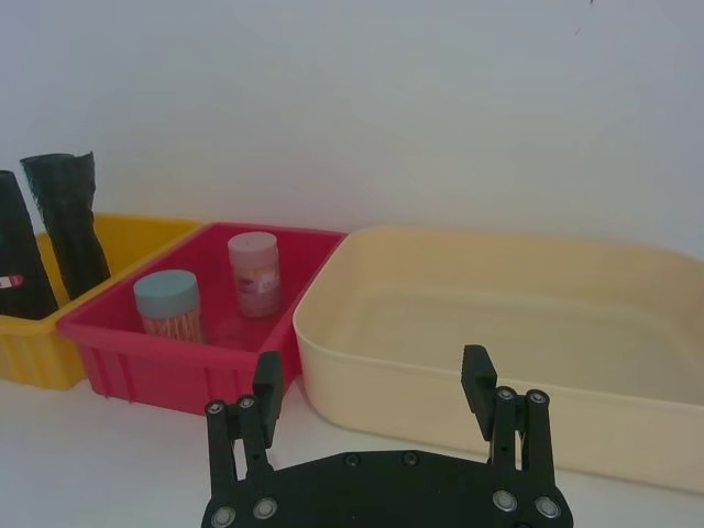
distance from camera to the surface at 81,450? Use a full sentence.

The distance from the camera to the surface at 81,450 is 0.315 metres.

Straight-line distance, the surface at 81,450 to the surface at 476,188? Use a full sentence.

The vector from the surface at 81,450 to the surface at 476,188 has a length of 0.419 metres.

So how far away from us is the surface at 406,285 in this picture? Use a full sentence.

The surface at 406,285 appears at a camera distance of 0.494 metres.

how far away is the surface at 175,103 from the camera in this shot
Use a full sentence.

The camera's distance to the surface at 175,103 comes out to 0.510 metres.

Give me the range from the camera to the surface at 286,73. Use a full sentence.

The camera sees the surface at 286,73 at a depth of 0.462 metres.

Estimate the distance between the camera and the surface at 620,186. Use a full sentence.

The camera sees the surface at 620,186 at a depth of 0.416 metres.

